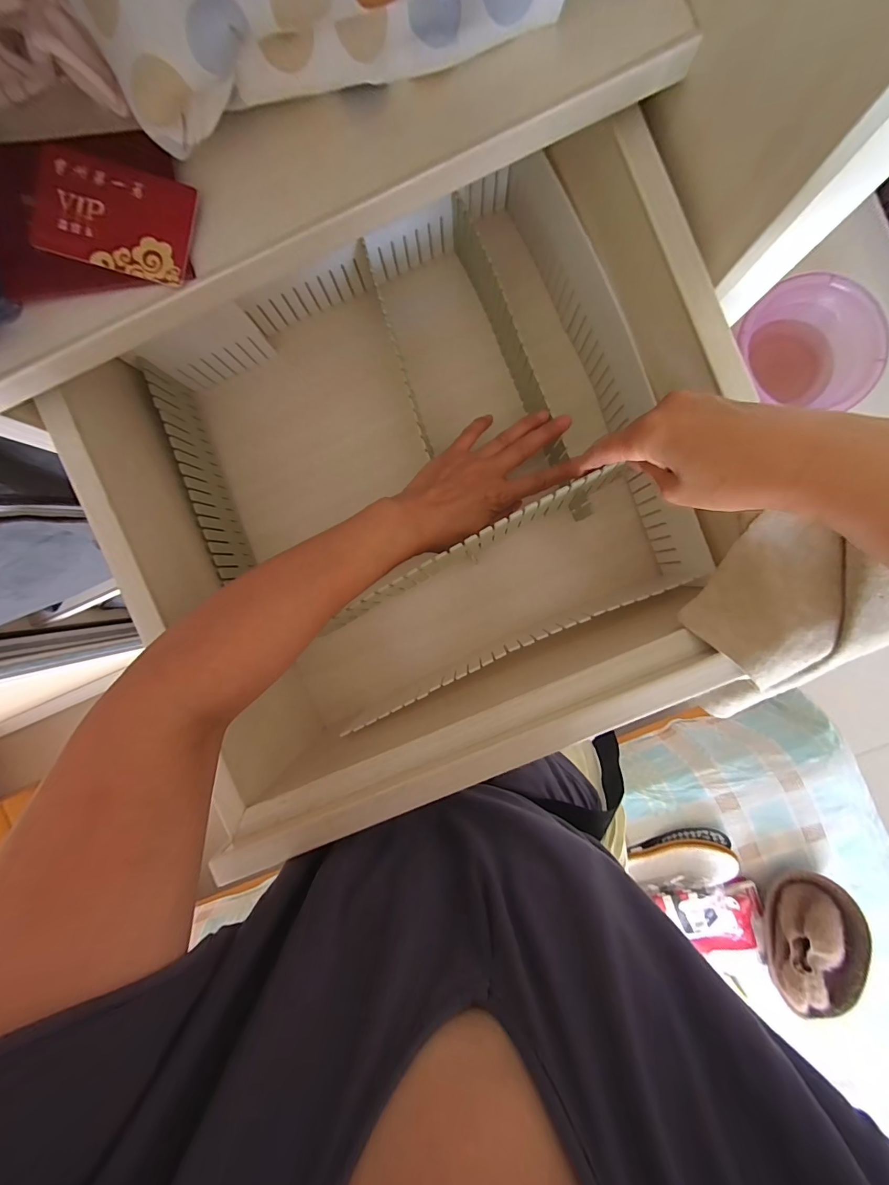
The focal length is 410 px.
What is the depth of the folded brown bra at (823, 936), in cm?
69.7
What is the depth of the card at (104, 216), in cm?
23.3
